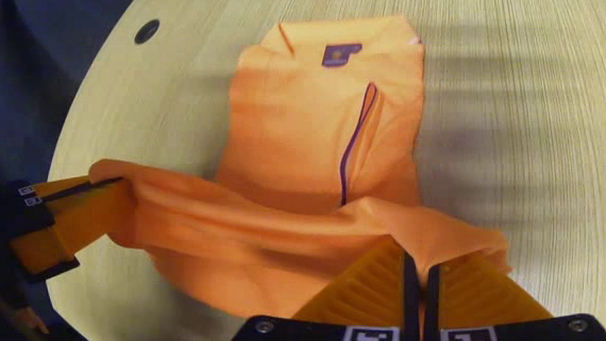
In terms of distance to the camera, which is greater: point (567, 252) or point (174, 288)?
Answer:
point (174, 288)
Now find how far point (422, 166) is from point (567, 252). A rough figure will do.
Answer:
about 15 cm
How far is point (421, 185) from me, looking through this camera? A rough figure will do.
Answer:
about 26 cm
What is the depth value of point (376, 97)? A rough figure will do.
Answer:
about 29 cm
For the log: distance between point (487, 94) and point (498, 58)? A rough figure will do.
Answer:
about 5 cm
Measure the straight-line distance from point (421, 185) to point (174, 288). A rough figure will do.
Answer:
about 28 cm
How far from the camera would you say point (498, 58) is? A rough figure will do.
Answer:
about 27 cm
